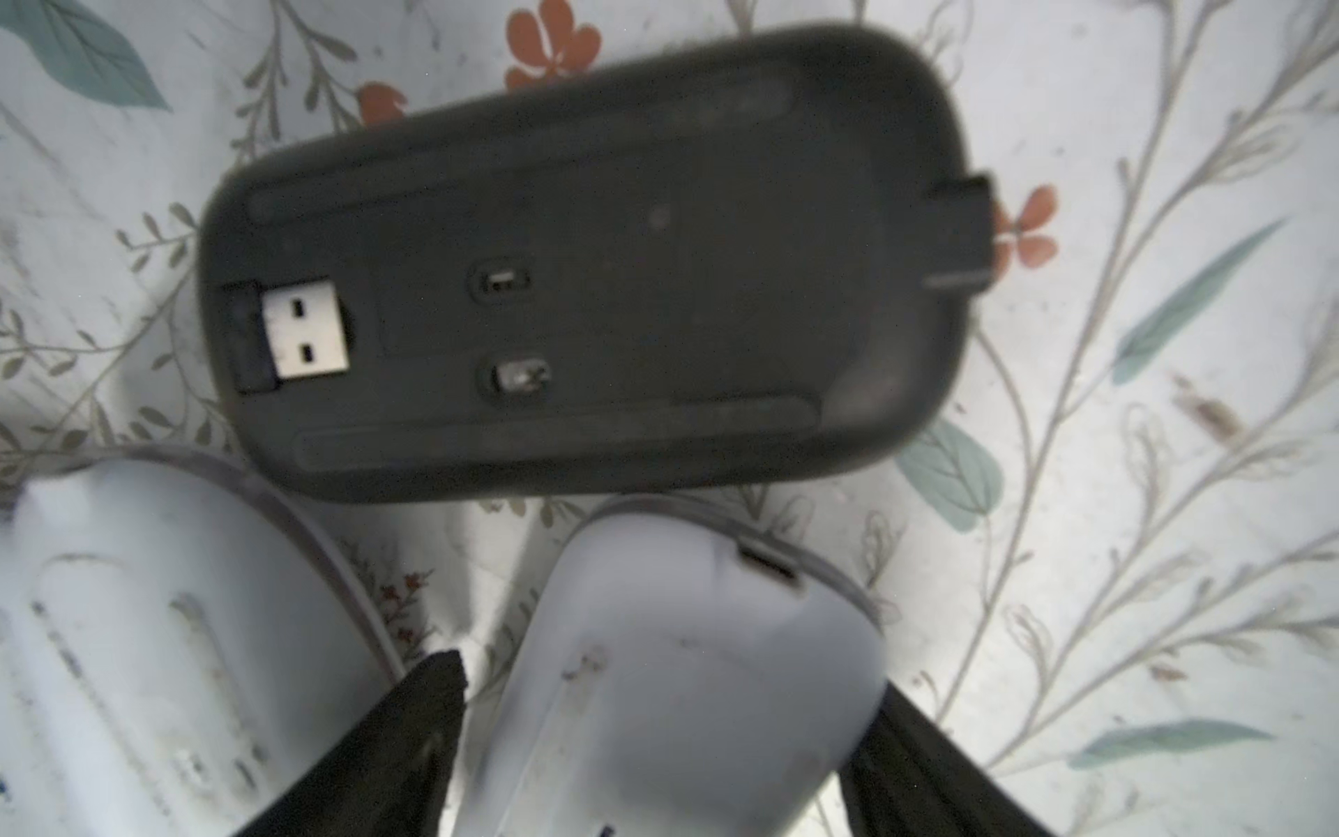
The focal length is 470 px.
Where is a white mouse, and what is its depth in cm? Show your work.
Position in the image: (688, 615)
Edges: (520, 649), (840, 764)
Apparent span = √((840 − 520)² + (764 − 649)²) = 340 px
Real span ≈ 5.2 cm
Depth = focal length × real span ÷ apparent span = 470 × 5.2 ÷ 340 = 7.2 cm
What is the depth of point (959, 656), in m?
0.09
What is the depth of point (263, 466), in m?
0.08
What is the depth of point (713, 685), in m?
0.07
